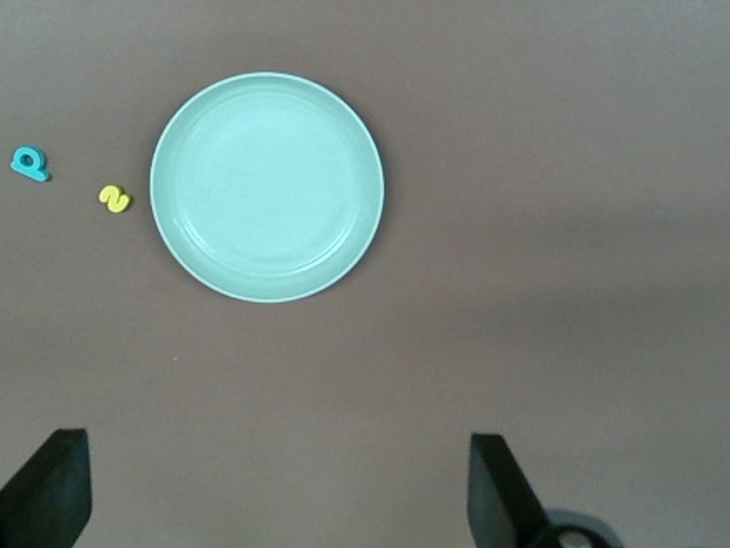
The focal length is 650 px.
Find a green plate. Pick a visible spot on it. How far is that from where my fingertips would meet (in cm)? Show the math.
Where the fingertips would meet: at (285, 448), depth ≈ 16.4 cm
Green plate: at (266, 176), depth ≈ 56.5 cm
Ahead = object depth − fingertip depth = 56.5 − 16.4 = 40.1 cm
Right of the fingertips ≈ -4.3 cm
Down from the fingertips ≈ -9.2 cm
Total distance = √(ahead² + right² + down²) = √(40.1² + (-4.3)² + (-9.2)²) = 41.4 cm
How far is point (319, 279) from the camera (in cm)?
57.3
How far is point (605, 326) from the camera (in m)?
0.60
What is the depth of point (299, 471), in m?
0.63
